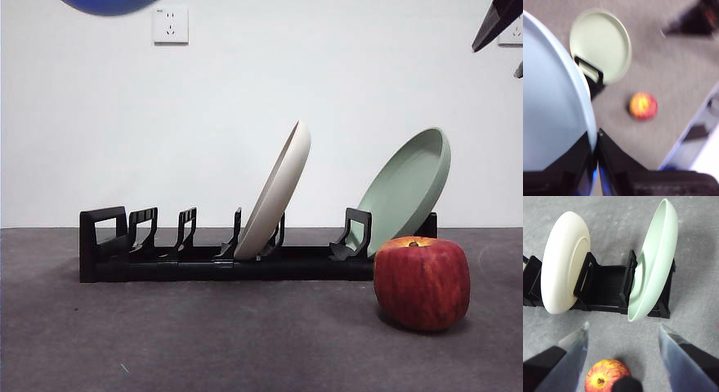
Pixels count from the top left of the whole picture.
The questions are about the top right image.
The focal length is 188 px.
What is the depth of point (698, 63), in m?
0.576
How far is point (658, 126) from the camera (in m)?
0.509
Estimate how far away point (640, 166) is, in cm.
8.2
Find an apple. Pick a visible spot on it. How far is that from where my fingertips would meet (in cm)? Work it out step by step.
Where the fingertips would meet: at (594, 134), depth ≈ 13.3 cm
Apple: at (643, 106), depth ≈ 47.8 cm
Forward = object depth − fingertip depth = 47.8 − 13.3 = 34.5 cm
Right of the fingertips ≈ 12.4 cm
Down from the fingertips ≈ -0.4 cm
Total distance = √(forward² + right² + down²) = √(34.5² + 12.4² + (-0.4)²) = 36.7 cm
